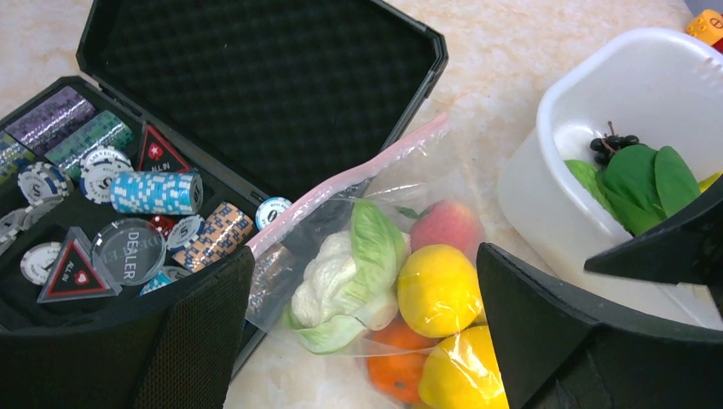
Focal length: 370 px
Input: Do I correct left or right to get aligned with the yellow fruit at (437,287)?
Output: right
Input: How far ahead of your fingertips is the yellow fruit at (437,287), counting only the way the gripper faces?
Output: 0.046 metres
